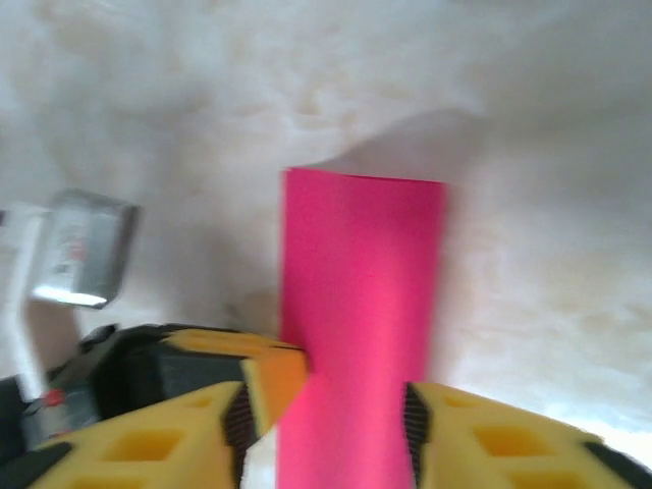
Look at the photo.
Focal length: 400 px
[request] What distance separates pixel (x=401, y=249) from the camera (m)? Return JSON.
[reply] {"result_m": 0.158}
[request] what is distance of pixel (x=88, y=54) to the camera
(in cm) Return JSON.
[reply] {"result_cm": 26.3}
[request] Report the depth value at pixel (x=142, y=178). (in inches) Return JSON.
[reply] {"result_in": 9.9}
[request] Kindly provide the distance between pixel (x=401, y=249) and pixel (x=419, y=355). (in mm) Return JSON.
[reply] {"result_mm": 45}
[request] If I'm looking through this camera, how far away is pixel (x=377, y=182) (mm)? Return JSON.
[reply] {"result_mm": 161}
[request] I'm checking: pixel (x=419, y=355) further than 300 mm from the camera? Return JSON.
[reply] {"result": false}
